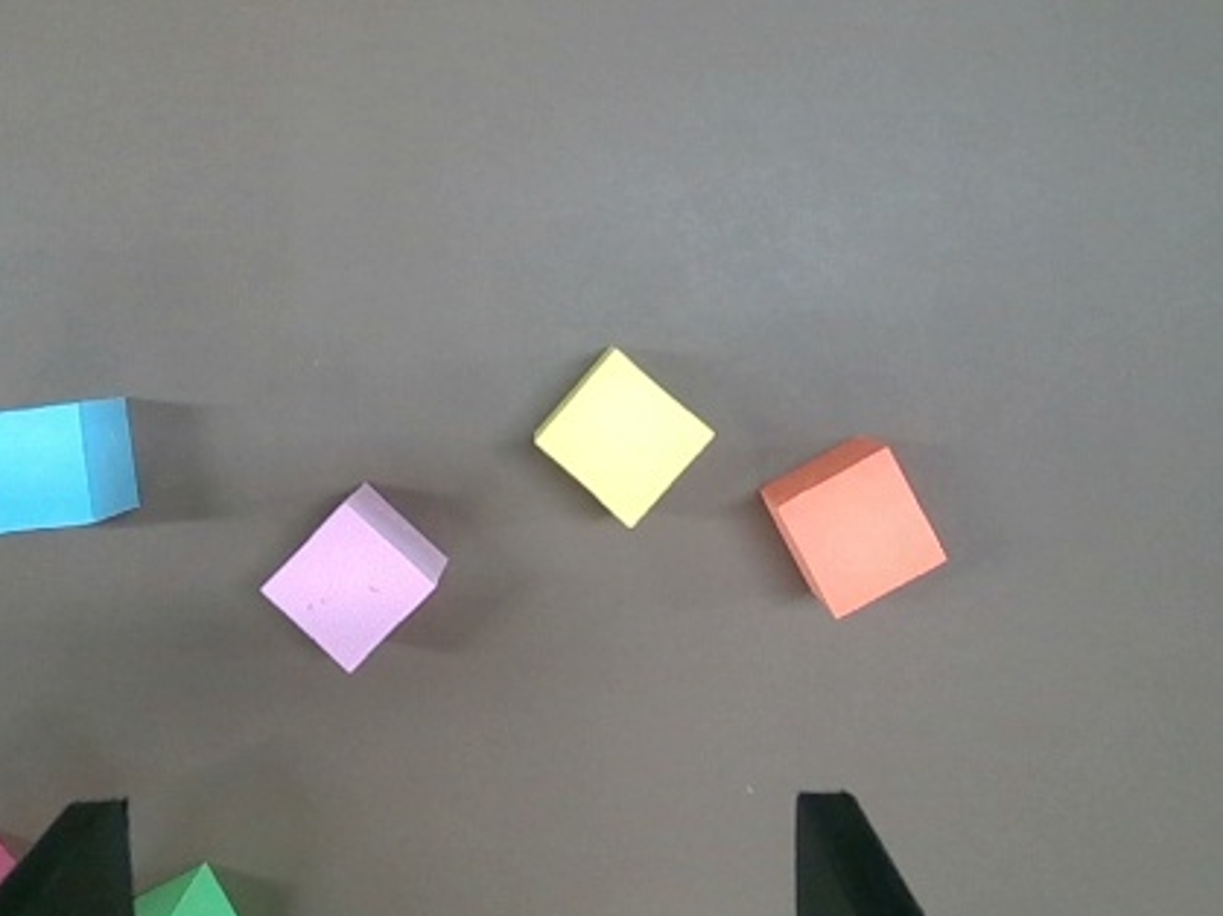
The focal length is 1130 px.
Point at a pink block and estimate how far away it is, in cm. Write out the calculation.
Position in the image: (366, 573)
Opposite edges: (314, 536), (401, 619)
Apparent size = √((401 − 314)² + (619 − 536)²) = 120 px
Real size ≈ 5.7 cm
Distance from the camera = focal length × real size / apparent size = 1130 × 5.7 / 120 = 53.7 cm
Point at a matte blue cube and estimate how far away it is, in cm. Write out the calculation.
Position in the image: (53, 465)
Opposite edges: (42, 406), (56, 527)
Apparent size = √((56 − 42)² + (527 − 406)²) = 122 px
Real size ≈ 5.8 cm
Distance from the camera = focal length × real size / apparent size = 1130 × 5.8 / 122 = 53.7 cm
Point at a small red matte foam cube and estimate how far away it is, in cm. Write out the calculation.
Position in the image: (845, 509)
Opposite edges: (819, 459), (888, 591)
Apparent size = √((888 − 819)² + (591 − 459)²) = 149 px
Real size ≈ 7.1 cm
Distance from the camera = focal length × real size / apparent size = 1130 × 7.1 / 149 = 53.8 cm
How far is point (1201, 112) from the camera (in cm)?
57.0
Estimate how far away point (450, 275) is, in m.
0.586
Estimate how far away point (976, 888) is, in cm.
60.3
